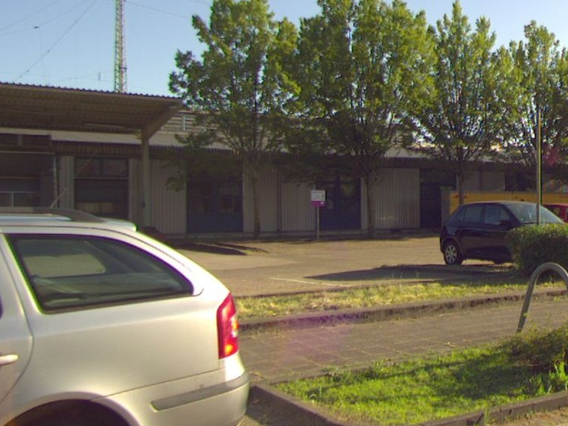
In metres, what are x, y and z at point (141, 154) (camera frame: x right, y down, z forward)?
(-5.39, -2.19, 31.41)

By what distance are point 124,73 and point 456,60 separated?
49176mm

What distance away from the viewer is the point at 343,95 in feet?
101

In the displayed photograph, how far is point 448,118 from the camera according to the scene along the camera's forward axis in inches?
1249

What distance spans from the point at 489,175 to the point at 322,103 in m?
15.2

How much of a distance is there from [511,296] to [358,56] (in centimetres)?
2072

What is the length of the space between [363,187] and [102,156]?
11.8 m

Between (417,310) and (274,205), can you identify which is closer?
(417,310)

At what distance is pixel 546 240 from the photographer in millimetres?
11851

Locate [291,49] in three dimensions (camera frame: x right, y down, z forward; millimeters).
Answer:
(320, -5682, 27724)

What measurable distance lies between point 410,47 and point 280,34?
4954mm

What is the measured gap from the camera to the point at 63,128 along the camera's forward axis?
31033 mm

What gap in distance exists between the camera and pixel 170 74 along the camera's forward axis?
29032 mm

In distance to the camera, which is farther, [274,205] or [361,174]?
[274,205]

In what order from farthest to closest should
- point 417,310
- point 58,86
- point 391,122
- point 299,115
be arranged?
point 391,122 > point 299,115 > point 58,86 > point 417,310

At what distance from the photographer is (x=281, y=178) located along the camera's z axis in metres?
32.2

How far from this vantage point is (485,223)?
15.7m

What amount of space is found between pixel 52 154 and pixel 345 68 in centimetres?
1106

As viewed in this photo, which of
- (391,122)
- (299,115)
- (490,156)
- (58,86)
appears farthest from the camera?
(490,156)

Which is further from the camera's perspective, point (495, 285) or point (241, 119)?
point (241, 119)

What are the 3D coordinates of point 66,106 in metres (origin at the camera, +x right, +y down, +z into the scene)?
(-7.27, -3.54, 28.17)

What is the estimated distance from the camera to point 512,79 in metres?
31.7

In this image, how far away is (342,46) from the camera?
28.4 m
